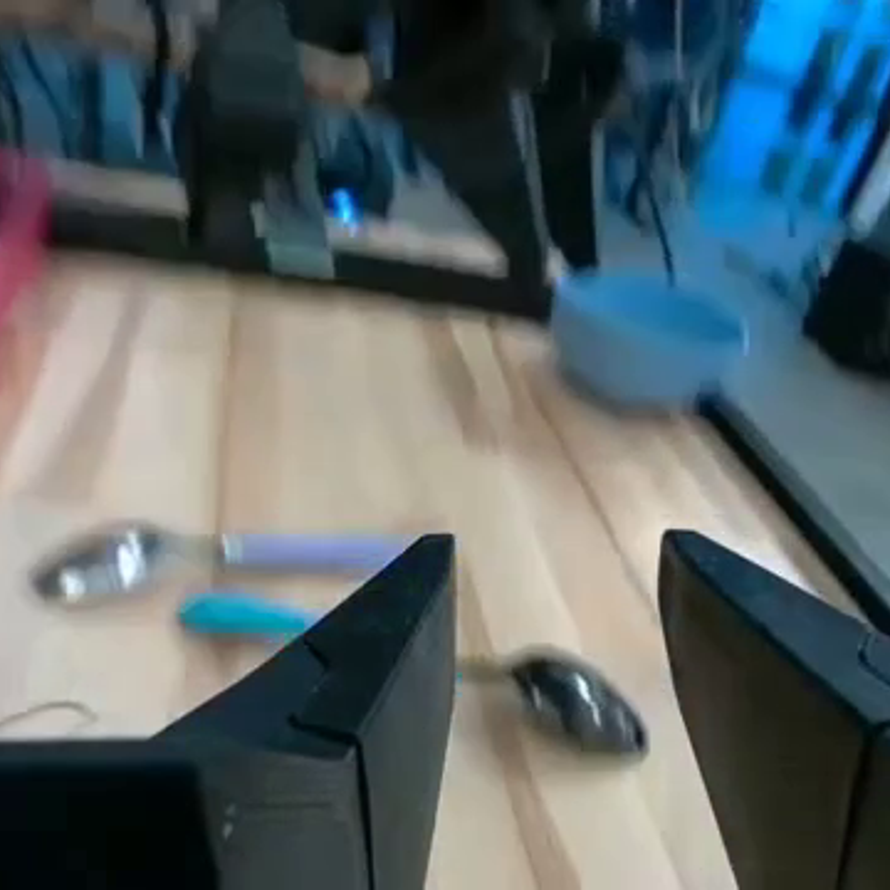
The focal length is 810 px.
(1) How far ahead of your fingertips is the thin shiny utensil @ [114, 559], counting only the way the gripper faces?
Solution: approximately 20.5 centimetres
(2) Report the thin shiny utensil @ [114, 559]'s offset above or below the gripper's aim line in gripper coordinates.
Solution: 11.0 centimetres down
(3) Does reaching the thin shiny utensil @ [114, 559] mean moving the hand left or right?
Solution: left
